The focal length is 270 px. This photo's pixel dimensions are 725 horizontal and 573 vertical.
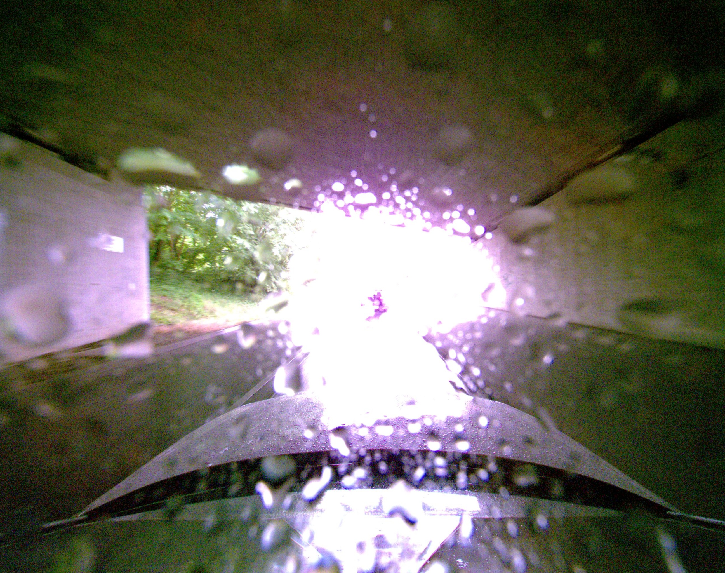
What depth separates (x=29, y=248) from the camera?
5997 millimetres

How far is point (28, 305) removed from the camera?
235 inches

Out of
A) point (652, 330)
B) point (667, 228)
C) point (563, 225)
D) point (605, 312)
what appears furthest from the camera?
point (563, 225)

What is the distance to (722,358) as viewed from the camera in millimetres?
4391

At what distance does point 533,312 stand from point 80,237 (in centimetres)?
1476

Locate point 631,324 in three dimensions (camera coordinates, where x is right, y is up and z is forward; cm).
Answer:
(653, -98, 669)

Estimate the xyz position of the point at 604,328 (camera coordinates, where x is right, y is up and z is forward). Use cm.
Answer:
(638, -116, 733)

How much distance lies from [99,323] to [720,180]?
1433 cm

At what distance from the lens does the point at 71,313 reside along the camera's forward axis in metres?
6.84

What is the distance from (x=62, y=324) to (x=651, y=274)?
14.0 metres

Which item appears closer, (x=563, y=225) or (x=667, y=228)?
(x=667, y=228)

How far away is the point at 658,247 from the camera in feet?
19.8

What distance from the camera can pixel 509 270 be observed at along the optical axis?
493 inches

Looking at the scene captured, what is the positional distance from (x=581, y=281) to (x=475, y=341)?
4.47 m

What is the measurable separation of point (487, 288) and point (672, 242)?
9.21 meters

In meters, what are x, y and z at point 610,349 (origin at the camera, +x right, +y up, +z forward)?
(4.73, -1.24, 5.29)

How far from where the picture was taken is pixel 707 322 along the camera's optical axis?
5.20 m

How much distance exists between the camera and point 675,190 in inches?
223

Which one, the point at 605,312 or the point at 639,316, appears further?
the point at 605,312

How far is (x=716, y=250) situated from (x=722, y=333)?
1501 mm

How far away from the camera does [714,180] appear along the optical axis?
197 inches

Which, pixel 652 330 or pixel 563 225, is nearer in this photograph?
pixel 652 330

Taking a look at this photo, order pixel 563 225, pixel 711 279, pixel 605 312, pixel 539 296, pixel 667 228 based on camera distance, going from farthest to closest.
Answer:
1. pixel 539 296
2. pixel 563 225
3. pixel 605 312
4. pixel 667 228
5. pixel 711 279
